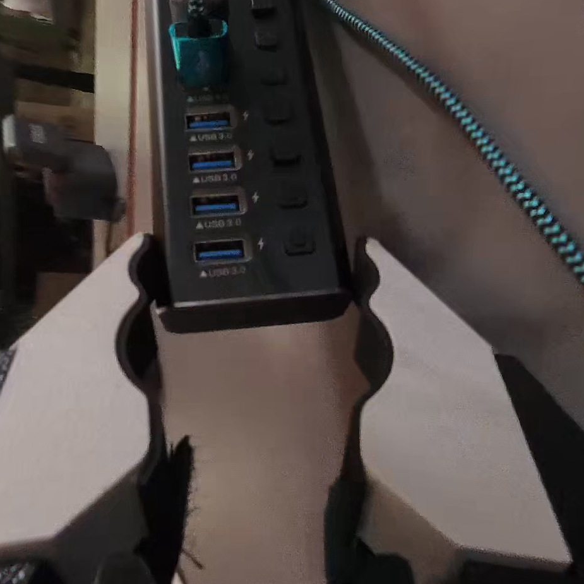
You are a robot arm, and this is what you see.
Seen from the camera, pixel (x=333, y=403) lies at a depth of 17.2 centimeters.
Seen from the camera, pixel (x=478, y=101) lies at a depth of 12.3 centimeters.
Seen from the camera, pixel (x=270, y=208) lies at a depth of 13.3 centimeters.
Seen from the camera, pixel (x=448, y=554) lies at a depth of 6.4 centimeters.
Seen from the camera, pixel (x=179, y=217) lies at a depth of 13.0 centimeters.
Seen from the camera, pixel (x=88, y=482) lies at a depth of 6.7 centimeters.
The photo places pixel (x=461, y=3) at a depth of 12.7 centimeters.
